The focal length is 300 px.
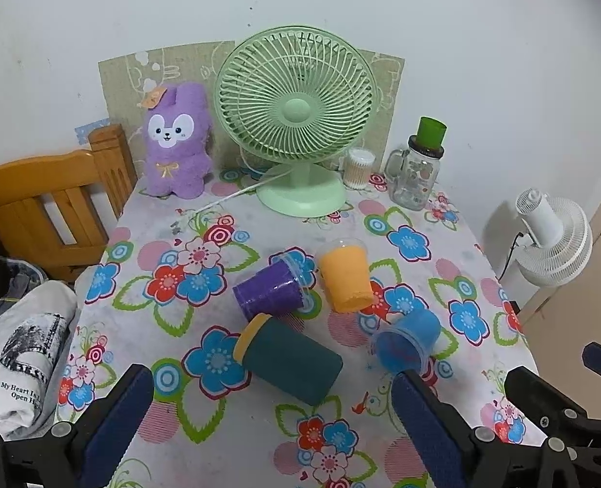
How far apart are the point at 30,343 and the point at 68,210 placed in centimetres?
35.9

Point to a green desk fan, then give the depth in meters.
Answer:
(297,115), 0.360 meters

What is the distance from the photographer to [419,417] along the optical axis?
8.4cm

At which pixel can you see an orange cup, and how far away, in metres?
[346, 277], 0.375 metres

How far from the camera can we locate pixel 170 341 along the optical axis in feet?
1.11

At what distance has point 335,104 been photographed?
35.5 centimetres

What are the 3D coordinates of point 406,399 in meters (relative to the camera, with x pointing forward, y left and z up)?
(0.096, -0.041, -0.056)

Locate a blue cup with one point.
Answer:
[406,342]

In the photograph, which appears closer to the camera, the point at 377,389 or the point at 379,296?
the point at 377,389

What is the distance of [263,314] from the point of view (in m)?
0.32

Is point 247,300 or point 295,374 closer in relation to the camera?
point 295,374

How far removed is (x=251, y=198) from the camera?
22.34 inches

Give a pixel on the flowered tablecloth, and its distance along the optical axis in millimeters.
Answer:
(219, 454), 249 millimeters

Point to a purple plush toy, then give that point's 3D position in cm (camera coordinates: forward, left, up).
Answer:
[176,139], at (48.3, 21.7, 19.6)

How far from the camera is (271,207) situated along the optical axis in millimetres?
546

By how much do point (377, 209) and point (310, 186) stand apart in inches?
5.53

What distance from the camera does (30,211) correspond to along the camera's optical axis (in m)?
0.55

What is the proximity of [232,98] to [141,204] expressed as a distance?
0.31m

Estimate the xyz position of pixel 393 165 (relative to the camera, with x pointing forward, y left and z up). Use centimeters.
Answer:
(59.4, -19.6, 16.8)

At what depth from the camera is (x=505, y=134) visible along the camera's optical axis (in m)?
0.63

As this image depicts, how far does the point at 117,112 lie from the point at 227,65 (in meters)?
0.33

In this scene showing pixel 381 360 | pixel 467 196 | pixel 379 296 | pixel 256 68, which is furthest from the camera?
pixel 467 196

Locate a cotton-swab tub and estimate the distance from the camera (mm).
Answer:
[358,165], 587 mm
